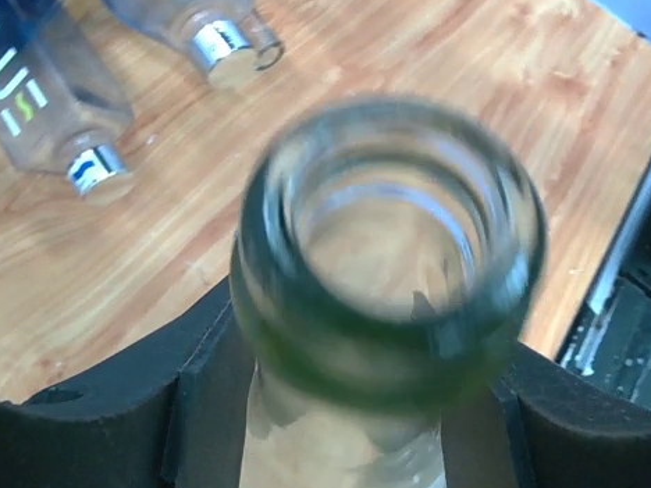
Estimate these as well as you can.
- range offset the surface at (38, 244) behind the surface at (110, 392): 13.0 inches
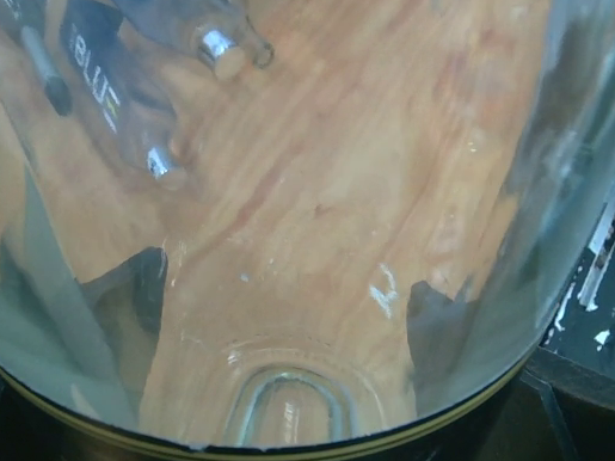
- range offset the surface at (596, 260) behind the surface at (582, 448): 16.1 inches
